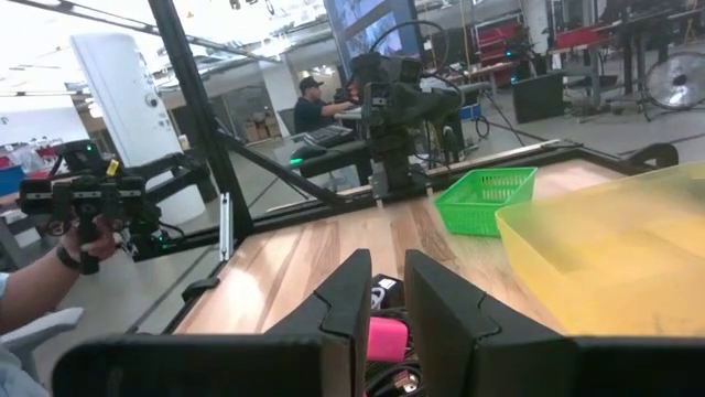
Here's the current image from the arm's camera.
Input: In the wrist view, how should the gripper be shifted to sit in line with the pink charger block?
Output: right: 0.019 metres / down: 0.163 metres
Input: How much farther forward along the gripper's pointing direction is the pink charger block than the fingertips?
Output: 0.152 metres
